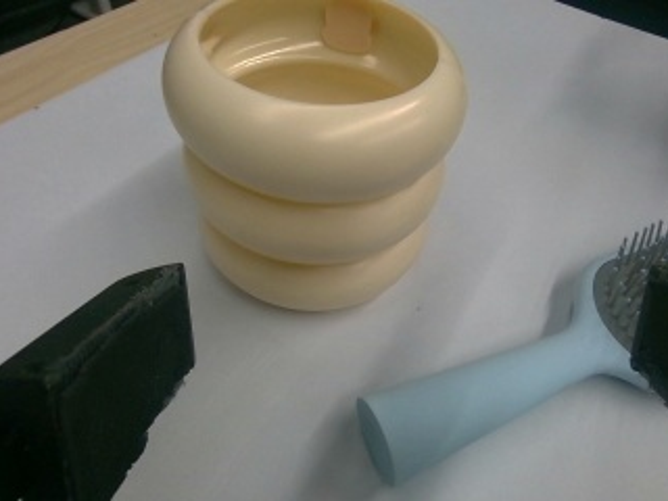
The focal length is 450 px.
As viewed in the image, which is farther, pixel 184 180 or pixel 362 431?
pixel 184 180

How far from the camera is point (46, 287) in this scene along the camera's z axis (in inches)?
7.77

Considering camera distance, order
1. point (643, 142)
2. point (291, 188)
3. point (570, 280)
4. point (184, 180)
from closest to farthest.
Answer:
point (291, 188), point (570, 280), point (184, 180), point (643, 142)

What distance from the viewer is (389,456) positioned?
5.45 inches

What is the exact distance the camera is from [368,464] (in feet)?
0.525

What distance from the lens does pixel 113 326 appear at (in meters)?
0.067

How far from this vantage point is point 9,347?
0.591ft

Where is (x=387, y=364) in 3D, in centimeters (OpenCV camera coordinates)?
(2.2, 4.7, 18.4)

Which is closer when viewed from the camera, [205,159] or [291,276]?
[205,159]

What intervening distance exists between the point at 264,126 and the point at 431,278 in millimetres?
118

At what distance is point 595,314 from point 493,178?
0.103 meters

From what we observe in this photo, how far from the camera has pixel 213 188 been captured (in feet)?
0.508

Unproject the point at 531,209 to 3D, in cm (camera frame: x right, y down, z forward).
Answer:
(11.0, -2.3, 24.4)

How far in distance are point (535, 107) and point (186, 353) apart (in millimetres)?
304

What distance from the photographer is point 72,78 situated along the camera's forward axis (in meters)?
0.324

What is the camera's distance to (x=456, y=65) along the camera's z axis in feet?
0.490

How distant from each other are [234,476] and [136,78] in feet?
0.812

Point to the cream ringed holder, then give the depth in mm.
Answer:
[314, 157], 128 mm
